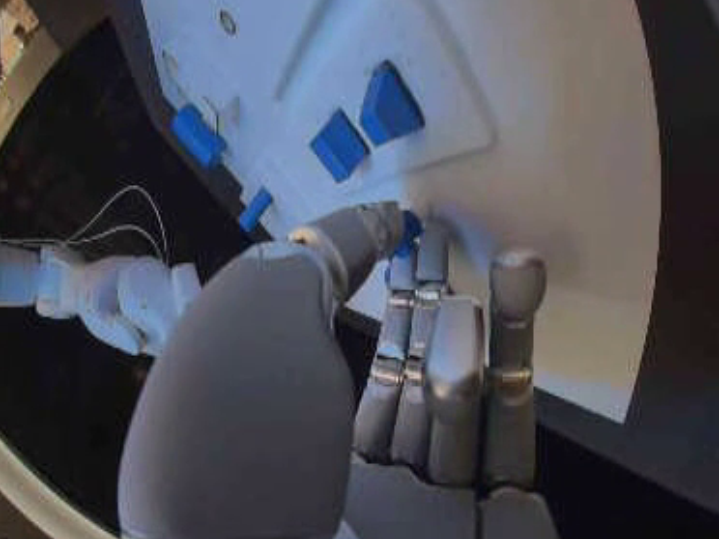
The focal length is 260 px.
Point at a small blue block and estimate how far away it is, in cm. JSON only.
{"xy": [341, 145], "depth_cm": 10.3}
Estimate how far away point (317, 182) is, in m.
0.175
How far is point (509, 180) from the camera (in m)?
0.078
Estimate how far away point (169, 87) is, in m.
0.241
